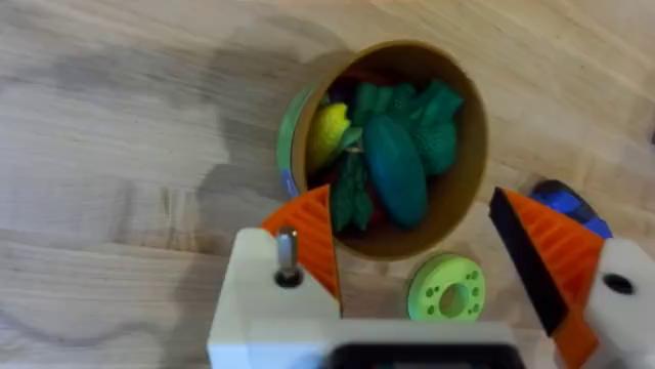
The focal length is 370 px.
Input: How far is the bucket @ <466, 175> located from the lime-green disc @ <448, 289>? Roughly is fine.
Output: 18cm
Input: How much length does the dark green vegetable @ <394, 168> have? Roughly is fine.
Output: 8cm
Input: Jaw opening for the dark green vegetable @ <394, 168>? Roughly is fine.
Output: 3cm
Input: Please identify which of the dark green vegetable @ <394, 168> and the bucket @ <466, 175> is nearest the camera.
Output: The dark green vegetable
Input: How far is the lime-green disc @ <448, 289> from me, looking through this camera? Roughly is fine.
Output: 39cm
